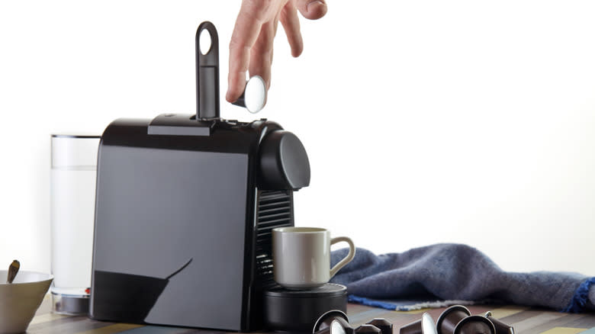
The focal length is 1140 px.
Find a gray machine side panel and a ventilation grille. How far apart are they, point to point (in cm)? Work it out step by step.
Gray machine side panel: pixel (176, 229), depth: about 110.3 cm
Ventilation grille: pixel (265, 225), depth: about 110.4 cm
Difference in the image plane: about 8.6 cm
Depth difference = 110.4 - 110.3 = 0.1 cm
Total distance = sqrt(difference in the image plane^2 + depth difference^2) = sqrt(8.6^2 + 0.1^2) = 8.6 cm
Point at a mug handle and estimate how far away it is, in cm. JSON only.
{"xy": [346, 258], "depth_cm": 110.7}
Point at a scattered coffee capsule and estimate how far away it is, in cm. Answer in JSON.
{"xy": [253, 95], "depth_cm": 112.7}
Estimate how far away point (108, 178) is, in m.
1.131
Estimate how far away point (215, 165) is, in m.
1.092
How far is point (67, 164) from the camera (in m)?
1.189
